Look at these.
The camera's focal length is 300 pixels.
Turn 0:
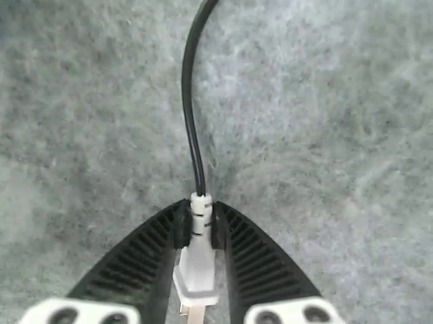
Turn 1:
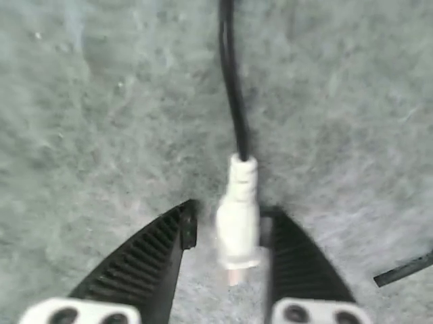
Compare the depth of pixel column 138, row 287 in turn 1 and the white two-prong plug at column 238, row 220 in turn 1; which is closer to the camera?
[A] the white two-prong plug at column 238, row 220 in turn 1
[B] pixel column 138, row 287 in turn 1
B
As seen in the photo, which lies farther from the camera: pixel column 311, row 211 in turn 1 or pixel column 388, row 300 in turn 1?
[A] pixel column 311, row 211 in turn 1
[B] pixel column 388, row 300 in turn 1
B
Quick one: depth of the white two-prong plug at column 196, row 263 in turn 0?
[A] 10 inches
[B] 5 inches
B
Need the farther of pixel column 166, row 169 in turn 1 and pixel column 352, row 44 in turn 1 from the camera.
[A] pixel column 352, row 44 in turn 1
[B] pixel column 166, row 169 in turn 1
B
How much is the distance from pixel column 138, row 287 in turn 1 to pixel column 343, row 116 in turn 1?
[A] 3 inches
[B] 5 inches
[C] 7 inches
A
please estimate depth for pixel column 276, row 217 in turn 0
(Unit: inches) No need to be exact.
5 inches.
